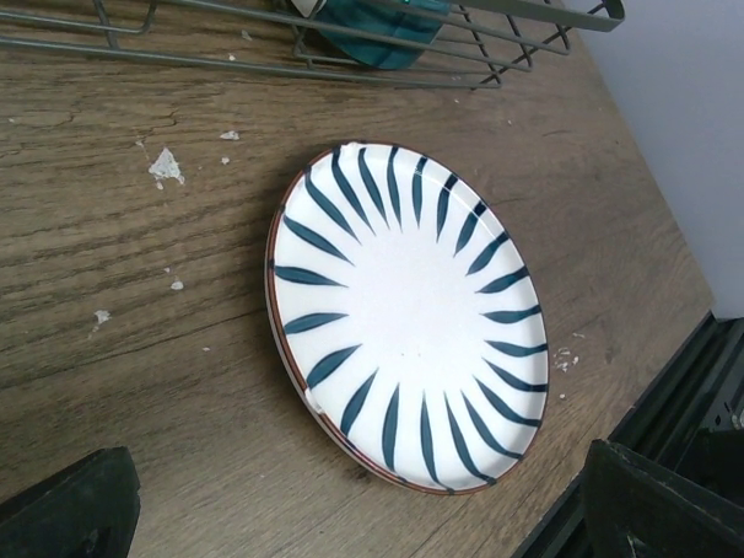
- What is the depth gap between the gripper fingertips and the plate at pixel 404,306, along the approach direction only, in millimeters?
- 173 mm.
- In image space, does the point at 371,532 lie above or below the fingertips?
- Below.
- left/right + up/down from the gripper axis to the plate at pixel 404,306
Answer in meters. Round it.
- Right 0.03 m, down 0.05 m.
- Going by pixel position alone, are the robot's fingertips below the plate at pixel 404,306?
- Yes.
